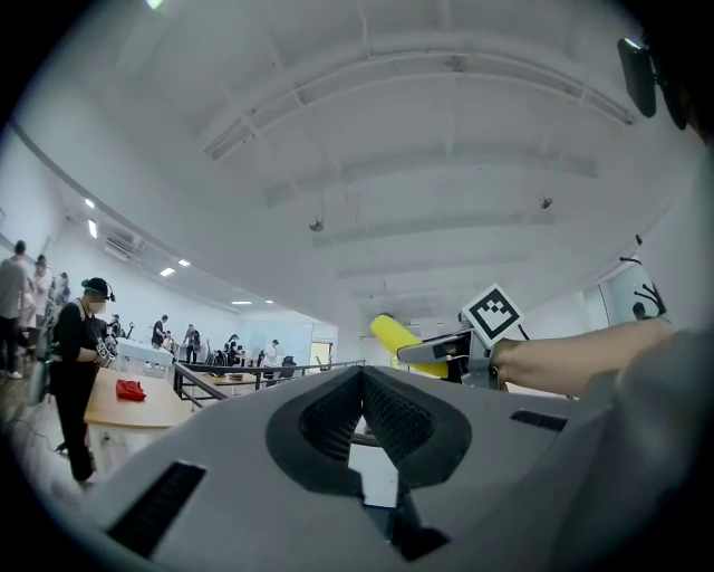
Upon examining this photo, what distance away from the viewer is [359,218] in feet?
9.91

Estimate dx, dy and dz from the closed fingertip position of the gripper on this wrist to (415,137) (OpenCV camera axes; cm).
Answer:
(67.1, -182.6, 147.0)

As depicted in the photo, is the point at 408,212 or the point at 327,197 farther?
the point at 408,212

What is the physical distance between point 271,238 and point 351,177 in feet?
5.41

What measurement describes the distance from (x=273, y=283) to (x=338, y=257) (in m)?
1.82

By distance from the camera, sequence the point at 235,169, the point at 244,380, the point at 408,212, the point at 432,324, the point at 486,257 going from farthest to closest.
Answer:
the point at 432,324 → the point at 486,257 → the point at 408,212 → the point at 244,380 → the point at 235,169

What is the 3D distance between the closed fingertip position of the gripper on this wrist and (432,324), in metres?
6.68

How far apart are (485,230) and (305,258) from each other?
390.3cm

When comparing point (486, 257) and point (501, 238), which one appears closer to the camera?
point (501, 238)

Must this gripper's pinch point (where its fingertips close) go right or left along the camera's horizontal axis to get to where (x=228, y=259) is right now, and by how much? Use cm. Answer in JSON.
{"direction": "left", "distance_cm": 172.9}

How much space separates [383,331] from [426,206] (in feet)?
9.86

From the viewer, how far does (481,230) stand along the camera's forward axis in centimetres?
294.6

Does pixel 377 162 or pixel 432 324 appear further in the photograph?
pixel 432 324

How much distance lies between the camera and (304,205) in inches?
102.94

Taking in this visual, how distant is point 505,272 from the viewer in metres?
4.00

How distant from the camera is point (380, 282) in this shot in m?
4.96

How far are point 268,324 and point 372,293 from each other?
3.87 meters

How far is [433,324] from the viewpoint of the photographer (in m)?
6.01

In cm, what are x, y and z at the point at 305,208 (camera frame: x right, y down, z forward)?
(-92.8, -133.8, 269.0)

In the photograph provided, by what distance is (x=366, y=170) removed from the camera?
202.5 cm

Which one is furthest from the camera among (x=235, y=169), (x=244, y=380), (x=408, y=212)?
(x=408, y=212)

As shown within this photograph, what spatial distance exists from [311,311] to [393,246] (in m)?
2.38

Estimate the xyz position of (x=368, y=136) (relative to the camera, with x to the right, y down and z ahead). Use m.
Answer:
(0.116, -1.756, 1.604)

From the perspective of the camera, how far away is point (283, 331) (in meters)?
5.44

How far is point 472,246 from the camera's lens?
3385mm

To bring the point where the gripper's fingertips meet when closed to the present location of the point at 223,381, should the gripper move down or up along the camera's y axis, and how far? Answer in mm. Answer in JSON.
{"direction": "down", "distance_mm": 1336}

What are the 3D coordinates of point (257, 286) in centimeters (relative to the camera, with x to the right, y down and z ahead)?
(-158.4, 1.3, 239.5)
